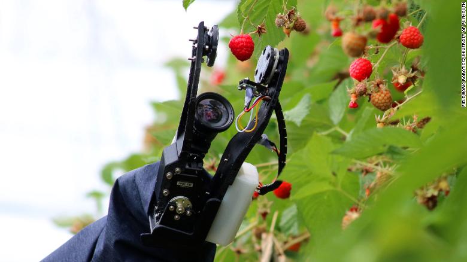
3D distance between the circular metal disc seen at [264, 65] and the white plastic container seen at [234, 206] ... 11.9 cm
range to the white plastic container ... 85.4 cm
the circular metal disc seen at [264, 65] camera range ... 84.5 cm
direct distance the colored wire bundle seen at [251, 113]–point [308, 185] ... 18.8 cm
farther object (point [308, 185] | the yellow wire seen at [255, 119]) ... point [308, 185]
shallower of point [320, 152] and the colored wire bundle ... the colored wire bundle
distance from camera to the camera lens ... 85.9 cm
